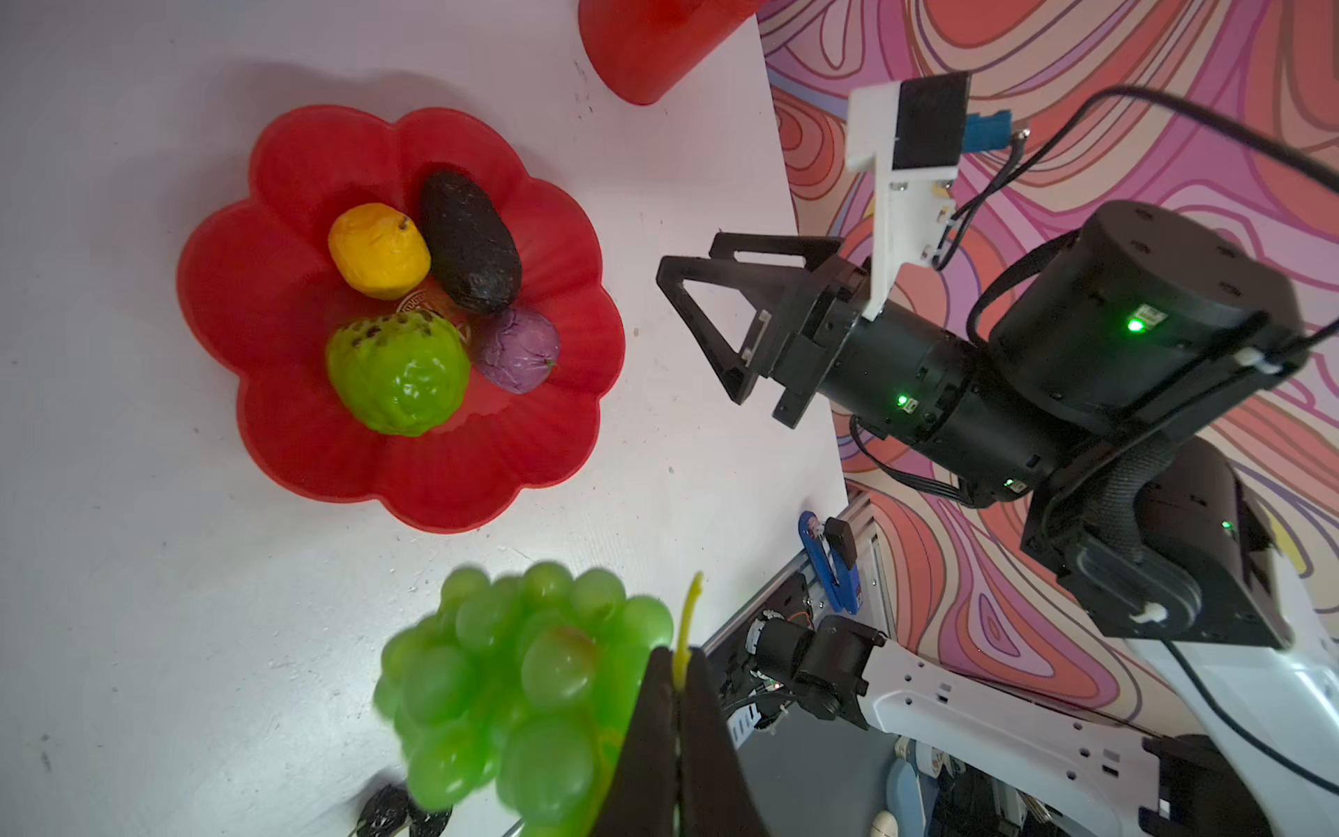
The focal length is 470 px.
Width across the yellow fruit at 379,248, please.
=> Something like 5.2 centimeters.
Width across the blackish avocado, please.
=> Something like 5.2 centimeters.
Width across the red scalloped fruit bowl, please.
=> Something like 24.0 centimeters.
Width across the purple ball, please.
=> Something like 5.6 centimeters.
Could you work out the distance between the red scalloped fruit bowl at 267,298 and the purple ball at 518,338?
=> 13.8 centimeters
